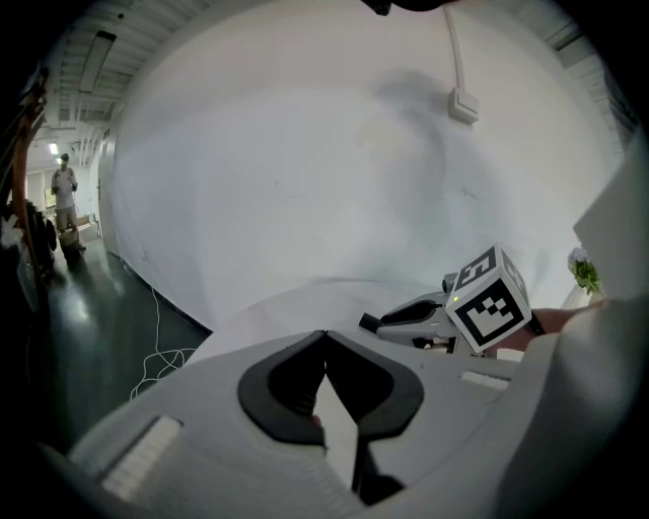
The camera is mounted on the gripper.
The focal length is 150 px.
Q1. Pixel [233, 290] vs pixel [347, 140]: is the first one nearer the camera?
A. No B. Yes
A1. A. No

Q2. Pixel [189, 315] vs pixel [207, 253]: is the first one nearer the camera?
A. No B. Yes
A2. A. No

Q3. Tell me the distance from the viewpoint to pixel [219, 249].
A. 14.9 centimeters B. 29.2 centimeters C. 57.3 centimeters
A3. C. 57.3 centimeters

